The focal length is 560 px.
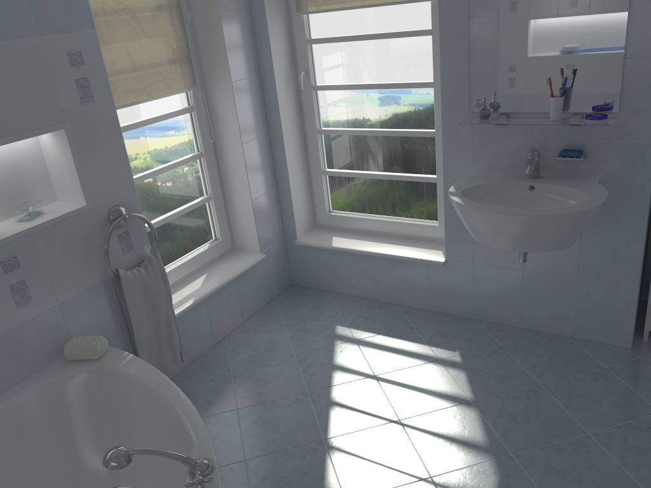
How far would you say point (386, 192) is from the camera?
130 inches

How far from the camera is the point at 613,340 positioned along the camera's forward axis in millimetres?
2714

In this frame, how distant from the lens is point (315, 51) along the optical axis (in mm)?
3179

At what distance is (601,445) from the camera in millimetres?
2157

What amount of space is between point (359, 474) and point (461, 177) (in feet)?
4.83

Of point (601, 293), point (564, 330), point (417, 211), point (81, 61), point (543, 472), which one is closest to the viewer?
point (543, 472)

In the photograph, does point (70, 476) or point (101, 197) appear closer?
point (70, 476)

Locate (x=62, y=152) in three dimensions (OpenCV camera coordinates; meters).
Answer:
(-1.06, -0.37, 2.27)

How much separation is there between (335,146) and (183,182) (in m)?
0.92

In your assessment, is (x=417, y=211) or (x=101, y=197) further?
(x=417, y=211)

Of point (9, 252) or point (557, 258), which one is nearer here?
point (9, 252)

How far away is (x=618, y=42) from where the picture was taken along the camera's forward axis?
87.5 inches

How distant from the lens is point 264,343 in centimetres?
308

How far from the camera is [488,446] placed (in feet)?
7.27

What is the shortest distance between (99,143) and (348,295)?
5.66ft

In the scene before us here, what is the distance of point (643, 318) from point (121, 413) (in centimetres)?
255

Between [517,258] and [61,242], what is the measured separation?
2090 millimetres

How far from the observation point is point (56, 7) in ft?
6.97

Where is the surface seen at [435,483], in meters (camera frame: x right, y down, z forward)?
(0.40, 0.88, 2.08)

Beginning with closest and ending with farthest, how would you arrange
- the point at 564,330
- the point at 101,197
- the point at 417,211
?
the point at 101,197 → the point at 564,330 → the point at 417,211

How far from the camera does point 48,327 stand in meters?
2.26

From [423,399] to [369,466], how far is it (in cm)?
46

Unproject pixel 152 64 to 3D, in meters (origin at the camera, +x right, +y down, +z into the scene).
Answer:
(-0.84, -0.87, 2.74)
